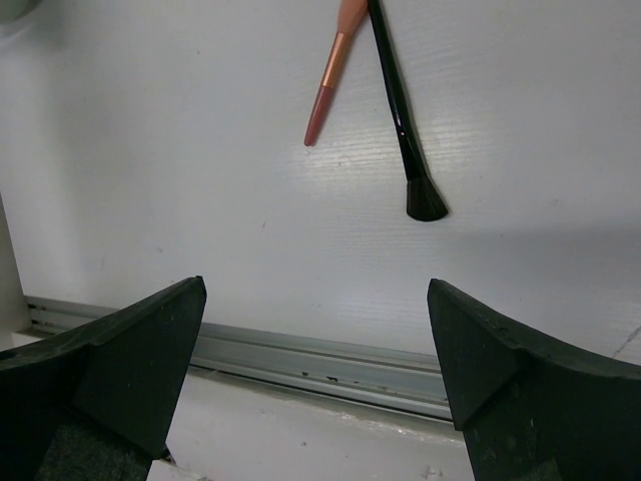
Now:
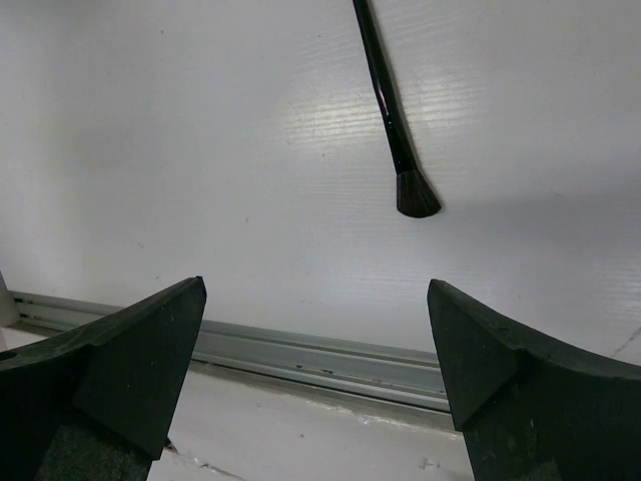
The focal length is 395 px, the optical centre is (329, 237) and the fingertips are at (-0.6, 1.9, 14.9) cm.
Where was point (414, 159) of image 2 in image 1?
[424, 166]
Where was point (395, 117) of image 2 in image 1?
[406, 128]
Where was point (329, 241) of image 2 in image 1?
[340, 245]
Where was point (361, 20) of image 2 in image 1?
[378, 38]
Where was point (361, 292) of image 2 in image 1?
[369, 296]
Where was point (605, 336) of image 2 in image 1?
[603, 337]
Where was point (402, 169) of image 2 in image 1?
[412, 176]
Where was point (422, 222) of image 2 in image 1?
[429, 227]
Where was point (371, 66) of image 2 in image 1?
[386, 79]
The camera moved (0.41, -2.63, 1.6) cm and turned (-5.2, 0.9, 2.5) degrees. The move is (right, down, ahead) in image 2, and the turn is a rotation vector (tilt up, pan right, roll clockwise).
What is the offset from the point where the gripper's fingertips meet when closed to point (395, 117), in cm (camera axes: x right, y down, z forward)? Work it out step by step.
In image 1: (406, 128)
Lens distortion: small
Without the rotation = (406, 128) rotated by (5.2, -0.9, -2.5) degrees = (396, 85)
Shift in y = 85 − 117 = -32 px
Pixels from centre = 85 − 237 = -152 px
Depth = (focal length × move down − pixels from centre × move ahead) / shift = (395 × (-2.63) − (-152) × 1.6) / (-32) = (-1038.85 − (-243.2)) / (-32) = -795.65 / (-32) = 24.9 cm
Right of the camera = (x − centre x) × depth / focal length = (395 − 329) × 24.9 / 395 = 4.2 cm
Down from the camera = (y − centre y) × depth / focal length = (117 − 237) × 24.9 / 395 = -7.6 cm
From the fingertips = (right, down, depth) − fingertips = (4.2, -7.6, 24.9) − (-0.6, 1.9, 14.9) = (4.8, -9.5, 10.0) cm
Would closing now pinch that exact spot? no
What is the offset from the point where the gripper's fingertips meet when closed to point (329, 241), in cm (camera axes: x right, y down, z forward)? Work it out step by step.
In image 1: (340, 245)
Lens distortion: small
Without the rotation = (340, 245) rotated by (5.2, -0.9, -2.5) degrees = (333, 209)
Shift in y = 209 − 241 = -32 px
Pixels from centre = 209 − 237 = -28 px
Depth = (focal length × move down − pixels from centre × move ahead) / shift = (395 × (-2.63) − (-28) × 1.6) / (-32) = (-1038.85 − (-44.8)) / (-32) = -994.05 / (-32) = 31.1 cm
Right of the camera = (x − centre x) × depth / focal length = (329 − 329) × 31.1 / 395 = 0.0 cm
Down from the camera = (y − centre y) × depth / focal length = (241 − 237) × 31.1 / 395 = 0.3 cm
From the fingertips = (right, down, depth) − fingertips = (0.0, 0.3, 31.1) − (-0.6, 1.9, 14.9) = (0.6, -1.6, 16.2) cm
Would closing now pinch that exact spot? no
